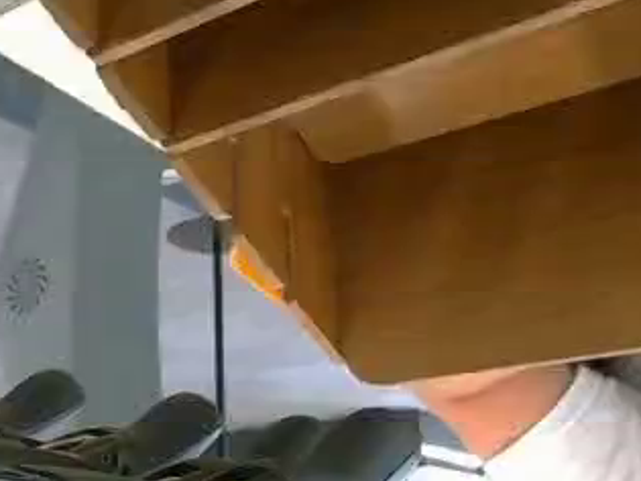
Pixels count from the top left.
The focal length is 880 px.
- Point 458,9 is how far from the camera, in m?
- 0.157 metres
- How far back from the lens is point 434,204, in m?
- 0.229 metres
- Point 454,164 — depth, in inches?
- 9.0 inches
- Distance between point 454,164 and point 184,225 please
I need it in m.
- 2.348 metres
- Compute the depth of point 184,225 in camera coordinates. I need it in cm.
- 253.7 centimetres
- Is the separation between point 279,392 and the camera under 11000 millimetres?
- yes
